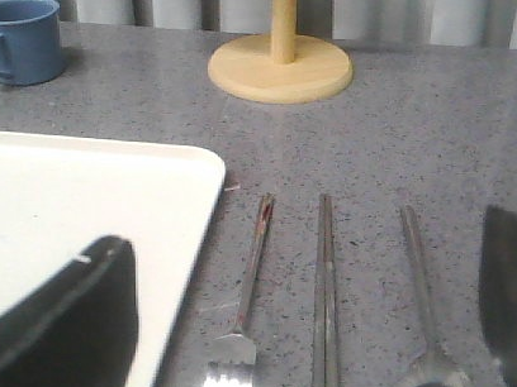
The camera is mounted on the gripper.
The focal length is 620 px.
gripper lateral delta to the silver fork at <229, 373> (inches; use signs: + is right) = -1.6
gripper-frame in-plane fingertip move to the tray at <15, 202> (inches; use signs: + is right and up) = (-8.0, -5.8)
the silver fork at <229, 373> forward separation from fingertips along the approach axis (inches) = 6.1
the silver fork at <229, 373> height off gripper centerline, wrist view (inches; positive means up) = -6.7
